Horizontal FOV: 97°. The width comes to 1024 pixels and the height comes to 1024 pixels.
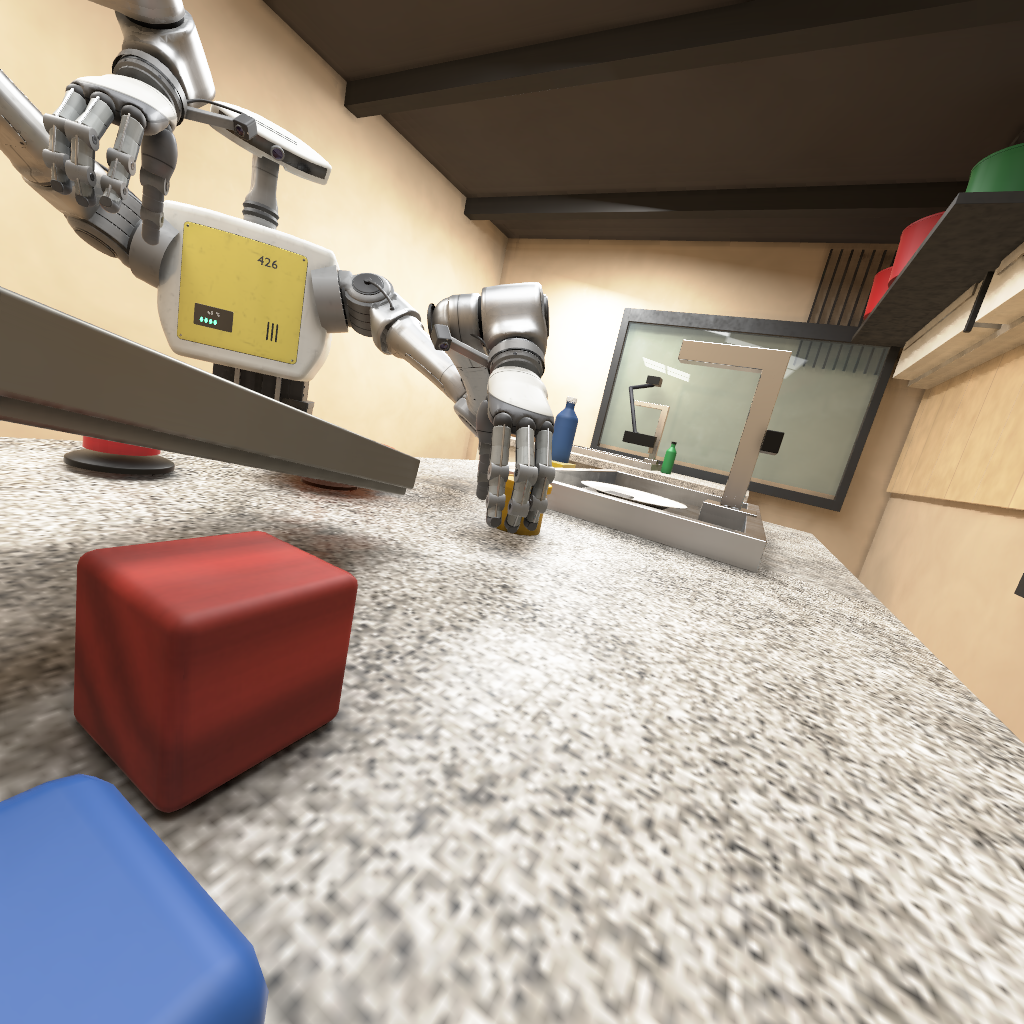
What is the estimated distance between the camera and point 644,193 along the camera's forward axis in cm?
294.3

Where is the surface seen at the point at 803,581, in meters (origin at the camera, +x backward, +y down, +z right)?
(-0.602, 0.093, 0.392)

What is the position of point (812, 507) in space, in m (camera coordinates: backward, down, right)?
(-3.224, -0.032, 2.164)

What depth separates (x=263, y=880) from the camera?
113 millimetres

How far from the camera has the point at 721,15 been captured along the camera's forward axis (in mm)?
1653

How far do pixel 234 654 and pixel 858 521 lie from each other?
3.88m

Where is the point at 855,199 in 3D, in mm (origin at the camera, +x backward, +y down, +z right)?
(-2441, -1703, 1872)

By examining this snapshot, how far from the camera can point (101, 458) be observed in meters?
0.40

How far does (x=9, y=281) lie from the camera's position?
166.2cm

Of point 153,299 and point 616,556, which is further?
point 153,299

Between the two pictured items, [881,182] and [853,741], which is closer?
[853,741]

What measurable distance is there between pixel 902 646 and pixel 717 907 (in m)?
0.41

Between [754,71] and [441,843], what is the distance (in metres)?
2.83

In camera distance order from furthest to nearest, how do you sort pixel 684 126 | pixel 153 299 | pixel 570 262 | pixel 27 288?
1. pixel 570 262
2. pixel 684 126
3. pixel 153 299
4. pixel 27 288

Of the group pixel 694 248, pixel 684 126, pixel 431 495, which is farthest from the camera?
pixel 694 248

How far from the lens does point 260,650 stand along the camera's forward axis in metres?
0.13

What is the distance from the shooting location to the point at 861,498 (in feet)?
10.13

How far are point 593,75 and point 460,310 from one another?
7.287ft

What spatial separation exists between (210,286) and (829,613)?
114.0 cm

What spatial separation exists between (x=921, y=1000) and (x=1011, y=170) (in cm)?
243.5

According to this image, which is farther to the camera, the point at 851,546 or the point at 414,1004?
the point at 851,546

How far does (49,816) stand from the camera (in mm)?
65

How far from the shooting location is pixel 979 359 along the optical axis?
83.41 inches
